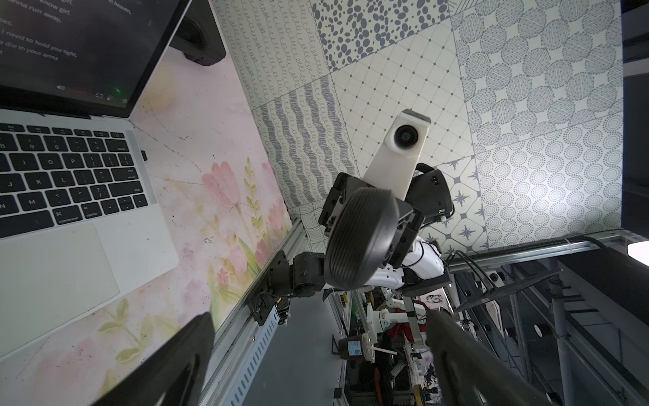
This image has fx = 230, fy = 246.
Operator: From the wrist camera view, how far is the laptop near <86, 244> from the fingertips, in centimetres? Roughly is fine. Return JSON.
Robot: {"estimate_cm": 31}
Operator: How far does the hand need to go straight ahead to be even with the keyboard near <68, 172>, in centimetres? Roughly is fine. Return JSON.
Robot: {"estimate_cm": 18}
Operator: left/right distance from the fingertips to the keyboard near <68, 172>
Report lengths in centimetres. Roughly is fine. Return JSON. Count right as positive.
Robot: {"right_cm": -28}
